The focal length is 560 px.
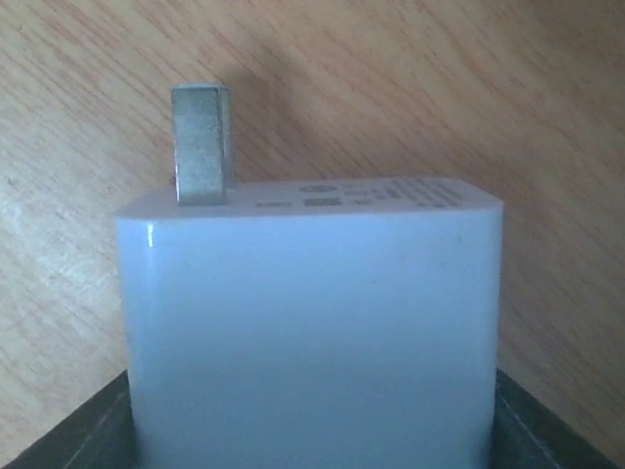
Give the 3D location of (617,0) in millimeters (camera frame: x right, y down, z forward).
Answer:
(50, -38, 87)

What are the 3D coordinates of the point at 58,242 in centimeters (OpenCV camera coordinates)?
(-4.2, 0.1, 9.2)

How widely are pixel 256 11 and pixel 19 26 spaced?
0.037 m

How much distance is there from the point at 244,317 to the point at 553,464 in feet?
0.132

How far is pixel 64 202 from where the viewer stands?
9.1cm

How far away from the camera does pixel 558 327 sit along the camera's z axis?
101mm

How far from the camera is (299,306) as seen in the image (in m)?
0.068

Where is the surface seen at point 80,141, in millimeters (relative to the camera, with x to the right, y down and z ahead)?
(-37, -15, 89)

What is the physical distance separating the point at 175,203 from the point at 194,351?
0.020m

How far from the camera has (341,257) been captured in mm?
67

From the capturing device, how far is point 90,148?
0.089m

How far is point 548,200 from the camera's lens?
0.095 m

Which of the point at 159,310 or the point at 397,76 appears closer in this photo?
the point at 159,310

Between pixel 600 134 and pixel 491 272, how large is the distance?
41mm

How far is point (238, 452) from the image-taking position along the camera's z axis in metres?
0.073

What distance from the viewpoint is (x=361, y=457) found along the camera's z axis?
7.3cm

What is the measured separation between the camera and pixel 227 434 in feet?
0.236

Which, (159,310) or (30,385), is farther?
(30,385)

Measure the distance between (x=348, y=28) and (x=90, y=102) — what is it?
0.140ft

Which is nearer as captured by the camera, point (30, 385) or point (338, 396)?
point (338, 396)
